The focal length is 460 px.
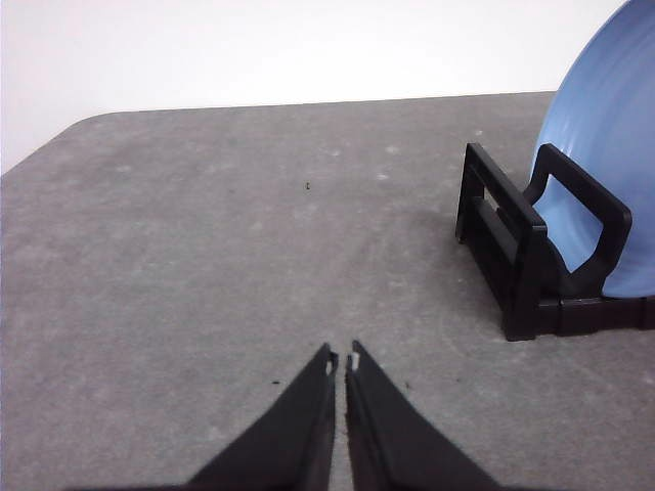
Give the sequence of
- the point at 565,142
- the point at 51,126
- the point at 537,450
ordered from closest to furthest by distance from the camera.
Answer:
the point at 537,450 → the point at 565,142 → the point at 51,126

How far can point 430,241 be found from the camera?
14.69 inches

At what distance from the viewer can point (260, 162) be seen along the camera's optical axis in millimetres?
525

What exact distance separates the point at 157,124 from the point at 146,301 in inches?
15.94

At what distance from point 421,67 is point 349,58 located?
4.11 inches

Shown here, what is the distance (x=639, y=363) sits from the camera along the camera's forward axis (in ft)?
0.852

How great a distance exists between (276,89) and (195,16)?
0.462 ft

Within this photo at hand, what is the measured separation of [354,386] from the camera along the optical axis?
0.324 ft

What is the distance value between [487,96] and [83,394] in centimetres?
63.2

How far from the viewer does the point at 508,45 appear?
661 mm

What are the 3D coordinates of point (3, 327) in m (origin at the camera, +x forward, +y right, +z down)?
(0.310, -0.224, 0.056)

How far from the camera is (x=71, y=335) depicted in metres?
0.301

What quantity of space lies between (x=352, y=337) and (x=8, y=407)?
0.639 feet

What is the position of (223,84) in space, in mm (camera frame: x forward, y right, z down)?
(686, -172, -236)

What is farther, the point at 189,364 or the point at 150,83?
the point at 150,83

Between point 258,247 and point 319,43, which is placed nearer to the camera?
point 258,247

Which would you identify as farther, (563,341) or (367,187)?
(367,187)

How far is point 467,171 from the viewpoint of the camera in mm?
345

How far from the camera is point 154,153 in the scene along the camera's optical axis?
559mm

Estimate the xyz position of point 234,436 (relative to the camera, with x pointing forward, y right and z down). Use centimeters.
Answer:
(23.4, -5.3, 9.6)

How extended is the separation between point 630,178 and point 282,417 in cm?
31.2

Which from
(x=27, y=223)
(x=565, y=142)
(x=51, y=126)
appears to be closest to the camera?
(x=565, y=142)

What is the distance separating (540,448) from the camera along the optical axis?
0.221 meters
